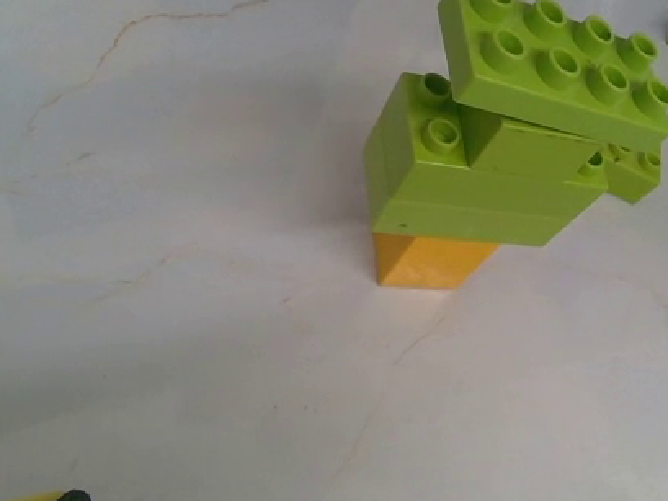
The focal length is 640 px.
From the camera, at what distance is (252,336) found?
215mm

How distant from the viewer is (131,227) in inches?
8.74

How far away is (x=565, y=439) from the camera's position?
227mm

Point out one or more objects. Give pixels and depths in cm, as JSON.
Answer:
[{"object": "carrot", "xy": [489, 170], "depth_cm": 17.0}, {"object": "long green brick", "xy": [554, 54], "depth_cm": 15.3}]

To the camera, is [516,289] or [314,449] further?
[516,289]

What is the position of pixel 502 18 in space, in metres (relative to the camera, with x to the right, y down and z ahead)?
(0.040, -0.056, 0.153)

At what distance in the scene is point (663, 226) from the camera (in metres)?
0.29

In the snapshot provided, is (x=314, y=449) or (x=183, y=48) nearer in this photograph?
(x=314, y=449)

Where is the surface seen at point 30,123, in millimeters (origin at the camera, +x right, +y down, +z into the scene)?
(-102, -43, 230)

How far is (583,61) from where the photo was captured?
160mm

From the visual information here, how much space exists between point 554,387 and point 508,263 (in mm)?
53

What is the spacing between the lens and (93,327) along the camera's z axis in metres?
0.20

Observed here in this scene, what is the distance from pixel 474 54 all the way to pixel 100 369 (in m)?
0.14

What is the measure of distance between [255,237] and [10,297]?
0.08 meters

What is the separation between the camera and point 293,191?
24.6 centimetres

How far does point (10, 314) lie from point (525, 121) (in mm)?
157

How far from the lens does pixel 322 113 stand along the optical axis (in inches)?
10.55

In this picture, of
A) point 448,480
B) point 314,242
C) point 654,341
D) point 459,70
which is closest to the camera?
point 459,70
